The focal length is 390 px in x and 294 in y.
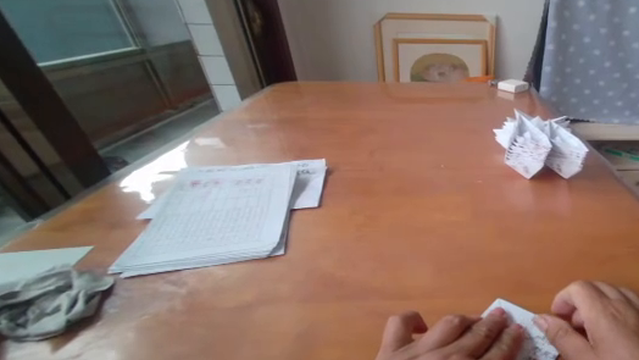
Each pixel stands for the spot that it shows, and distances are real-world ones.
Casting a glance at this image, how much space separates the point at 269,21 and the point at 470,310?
1437 millimetres

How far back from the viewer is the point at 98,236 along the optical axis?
24.58 inches

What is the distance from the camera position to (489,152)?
667 mm

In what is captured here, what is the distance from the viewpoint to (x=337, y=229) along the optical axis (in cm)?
51.6

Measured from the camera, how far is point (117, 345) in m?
0.430

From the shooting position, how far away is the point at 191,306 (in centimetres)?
45.4

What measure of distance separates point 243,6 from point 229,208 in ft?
3.608

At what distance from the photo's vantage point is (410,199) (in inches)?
21.90

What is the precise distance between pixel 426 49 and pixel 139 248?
1.508 meters

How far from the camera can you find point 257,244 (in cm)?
51.1

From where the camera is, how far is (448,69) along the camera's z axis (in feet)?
5.047

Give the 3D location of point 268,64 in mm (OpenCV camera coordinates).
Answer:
(-165, -544, 1523)

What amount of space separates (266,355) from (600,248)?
358 millimetres

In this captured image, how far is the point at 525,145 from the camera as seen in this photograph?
523 mm

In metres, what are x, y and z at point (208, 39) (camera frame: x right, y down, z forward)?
(-0.364, -0.673, 1.611)

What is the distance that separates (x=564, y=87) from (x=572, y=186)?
1016mm

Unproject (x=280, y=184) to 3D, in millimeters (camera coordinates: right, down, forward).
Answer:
(-49, 8, 626)
